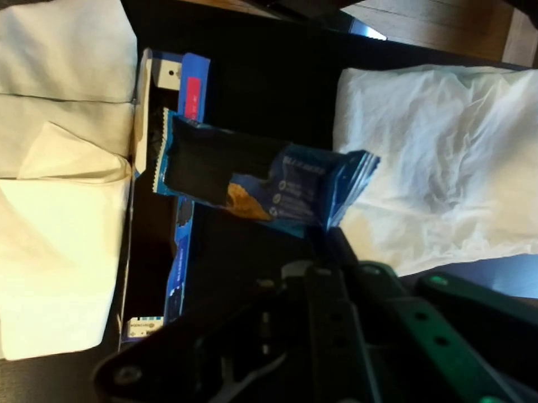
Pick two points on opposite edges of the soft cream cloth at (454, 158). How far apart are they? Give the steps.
True span ~ 24.5 cm
Edge pixels: (454, 66), (454, 262)
Span in pixels = 262 - 66 = 196 px
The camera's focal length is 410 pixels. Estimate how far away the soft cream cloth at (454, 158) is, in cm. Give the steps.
Depth = focal length * true span / span in pixels = 410 * 24.5 / 196 = 51.2 cm
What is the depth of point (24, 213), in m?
0.348
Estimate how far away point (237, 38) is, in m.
0.404
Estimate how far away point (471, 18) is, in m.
1.379
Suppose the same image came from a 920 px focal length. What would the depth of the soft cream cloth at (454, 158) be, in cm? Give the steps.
Depth = focal length * true span / span in pixels = 920 * 24.5 / 196 = 115.0 cm
